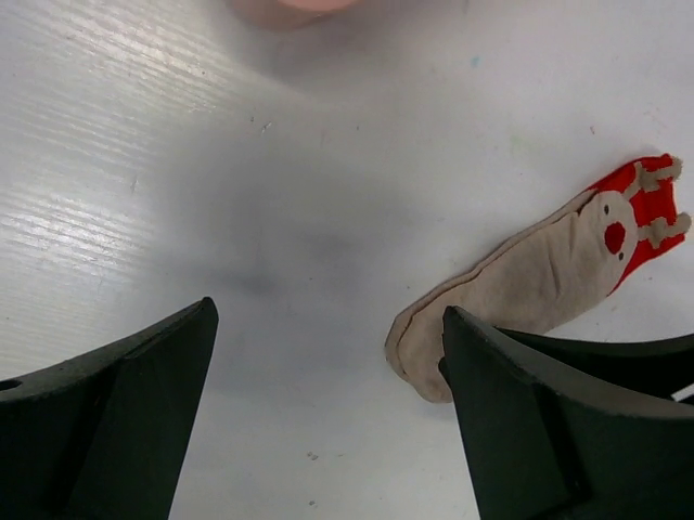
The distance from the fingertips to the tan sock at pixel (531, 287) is 208 mm.
